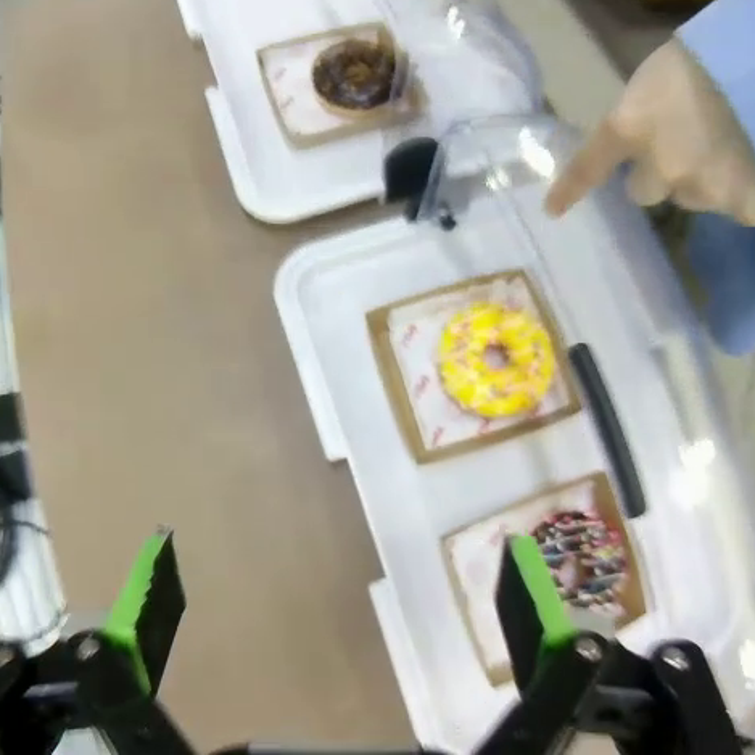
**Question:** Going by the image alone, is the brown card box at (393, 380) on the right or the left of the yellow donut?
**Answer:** Left

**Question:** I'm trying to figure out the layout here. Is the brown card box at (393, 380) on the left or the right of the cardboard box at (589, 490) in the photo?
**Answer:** Left

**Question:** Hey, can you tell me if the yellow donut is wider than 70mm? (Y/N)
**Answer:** Y

